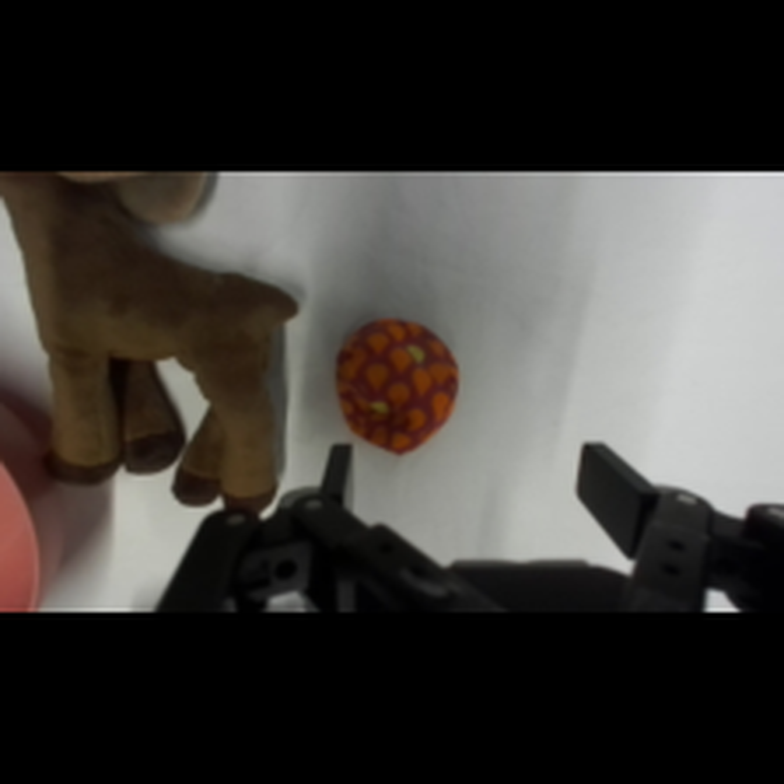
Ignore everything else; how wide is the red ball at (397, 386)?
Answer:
5.8 centimeters
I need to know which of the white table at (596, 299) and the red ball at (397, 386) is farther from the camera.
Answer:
the white table
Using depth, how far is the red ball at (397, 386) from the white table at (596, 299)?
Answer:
14.2 centimeters
